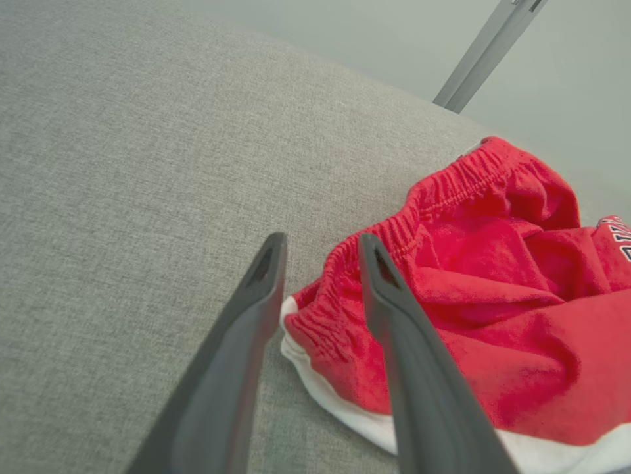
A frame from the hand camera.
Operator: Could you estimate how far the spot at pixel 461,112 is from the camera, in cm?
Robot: About 68.8 cm
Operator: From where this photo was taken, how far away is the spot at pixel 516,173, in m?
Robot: About 0.162 m
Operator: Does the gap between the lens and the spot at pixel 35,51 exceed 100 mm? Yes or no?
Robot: Yes
